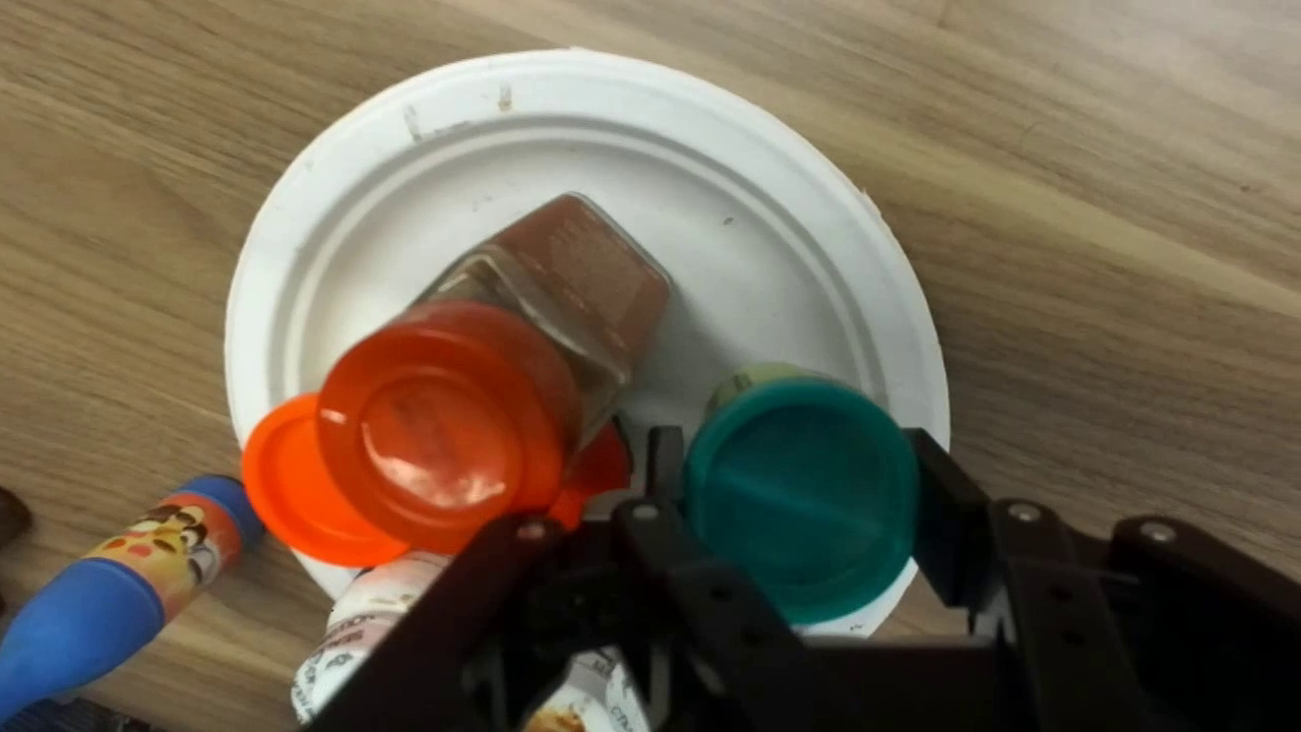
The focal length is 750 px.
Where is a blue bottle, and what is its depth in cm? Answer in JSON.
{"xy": [103, 619], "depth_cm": 21.2}
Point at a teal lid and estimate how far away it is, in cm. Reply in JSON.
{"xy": [804, 498], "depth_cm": 15.6}
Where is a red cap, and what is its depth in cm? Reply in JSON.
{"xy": [437, 426], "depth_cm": 12.3}
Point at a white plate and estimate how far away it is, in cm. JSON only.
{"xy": [804, 214], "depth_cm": 18.8}
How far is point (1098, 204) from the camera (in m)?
0.194
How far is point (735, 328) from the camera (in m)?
0.220
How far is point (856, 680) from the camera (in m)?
0.089
